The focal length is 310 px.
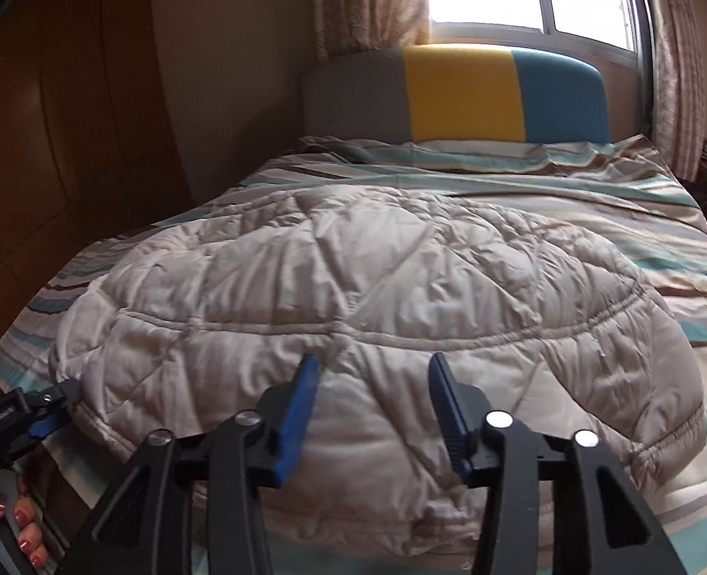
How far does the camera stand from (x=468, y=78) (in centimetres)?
74.9

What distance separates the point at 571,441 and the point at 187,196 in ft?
6.401

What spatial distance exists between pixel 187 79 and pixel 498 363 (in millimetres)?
1801

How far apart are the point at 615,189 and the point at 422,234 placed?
684mm

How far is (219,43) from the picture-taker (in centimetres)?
104.4

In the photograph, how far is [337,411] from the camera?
12.5cm

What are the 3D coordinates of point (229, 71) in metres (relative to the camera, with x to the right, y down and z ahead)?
(-0.613, -1.036, 1.133)

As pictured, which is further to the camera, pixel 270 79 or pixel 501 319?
pixel 270 79

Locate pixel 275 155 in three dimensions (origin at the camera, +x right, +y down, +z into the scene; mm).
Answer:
(-380, -631, 1354)

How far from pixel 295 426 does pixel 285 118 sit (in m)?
1.450

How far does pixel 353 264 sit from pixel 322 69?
1018 mm

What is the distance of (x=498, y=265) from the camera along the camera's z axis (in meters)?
0.166

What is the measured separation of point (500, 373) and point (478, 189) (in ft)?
1.626

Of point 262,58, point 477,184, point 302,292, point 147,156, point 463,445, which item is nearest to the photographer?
point 463,445

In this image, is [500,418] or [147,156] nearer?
[500,418]

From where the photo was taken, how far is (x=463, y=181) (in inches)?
22.23

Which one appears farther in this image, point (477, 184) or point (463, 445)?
point (477, 184)

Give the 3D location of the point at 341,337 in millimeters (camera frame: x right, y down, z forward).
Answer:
(-6, 23, 144)

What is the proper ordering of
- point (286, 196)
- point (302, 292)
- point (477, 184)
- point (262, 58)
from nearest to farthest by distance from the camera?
point (302, 292), point (286, 196), point (477, 184), point (262, 58)

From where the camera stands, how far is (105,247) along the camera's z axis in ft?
1.893

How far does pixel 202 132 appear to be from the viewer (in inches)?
53.01

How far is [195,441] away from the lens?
0.068m

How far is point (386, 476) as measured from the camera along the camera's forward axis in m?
0.106
